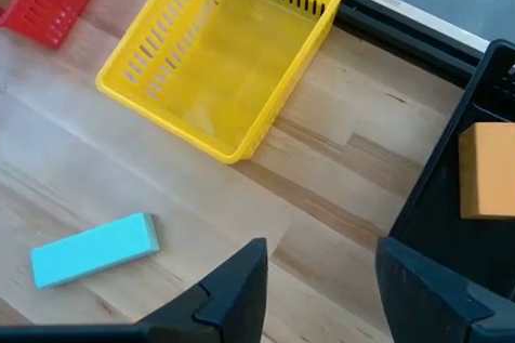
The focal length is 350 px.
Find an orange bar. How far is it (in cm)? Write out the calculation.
Position in the image: (491, 171)
Edges: (491, 122), (493, 218)
Apparent size = sqrt((493 - 491)^2 + (218 - 122)^2) = 96 px
Actual size: about 6.2 cm
Depth = focal length * actual size / apparent size = 350 * 6.2 / 96 = 22.6 cm
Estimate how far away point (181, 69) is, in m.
0.282
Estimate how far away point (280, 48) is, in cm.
27.9
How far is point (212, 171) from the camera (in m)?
0.270
